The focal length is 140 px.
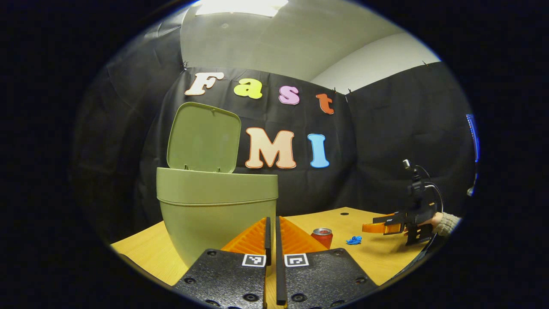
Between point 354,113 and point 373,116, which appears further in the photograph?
point 354,113

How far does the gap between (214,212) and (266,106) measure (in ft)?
2.948

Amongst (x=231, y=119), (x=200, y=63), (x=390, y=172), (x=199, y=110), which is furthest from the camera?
(x=200, y=63)

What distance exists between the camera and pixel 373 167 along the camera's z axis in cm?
81.8

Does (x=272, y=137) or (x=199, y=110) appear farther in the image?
(x=272, y=137)

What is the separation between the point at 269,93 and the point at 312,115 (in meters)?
0.389

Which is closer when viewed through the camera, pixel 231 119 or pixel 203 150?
pixel 203 150

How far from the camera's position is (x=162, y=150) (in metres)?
0.632

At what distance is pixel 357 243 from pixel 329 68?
7.546ft

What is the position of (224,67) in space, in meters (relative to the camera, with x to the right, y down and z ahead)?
(-0.431, -0.863, 0.863)

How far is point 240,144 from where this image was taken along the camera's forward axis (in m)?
0.793

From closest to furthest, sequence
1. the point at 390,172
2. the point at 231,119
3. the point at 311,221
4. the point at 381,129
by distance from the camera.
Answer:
the point at 231,119
the point at 311,221
the point at 390,172
the point at 381,129

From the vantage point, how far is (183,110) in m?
0.239

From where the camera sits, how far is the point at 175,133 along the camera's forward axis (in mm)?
234

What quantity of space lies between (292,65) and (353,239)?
7.618 feet

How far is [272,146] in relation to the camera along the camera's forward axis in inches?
33.59

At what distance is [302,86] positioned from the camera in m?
1.034

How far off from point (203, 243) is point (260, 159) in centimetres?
70.7

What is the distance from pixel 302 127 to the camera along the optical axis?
3.101 ft

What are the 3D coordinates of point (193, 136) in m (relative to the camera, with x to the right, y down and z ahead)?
(-0.183, -0.052, 0.264)

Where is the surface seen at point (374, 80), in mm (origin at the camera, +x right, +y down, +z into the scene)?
(1062, -910, 914)

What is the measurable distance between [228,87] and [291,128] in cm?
58.8

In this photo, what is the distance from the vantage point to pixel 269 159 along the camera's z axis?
32.67 inches
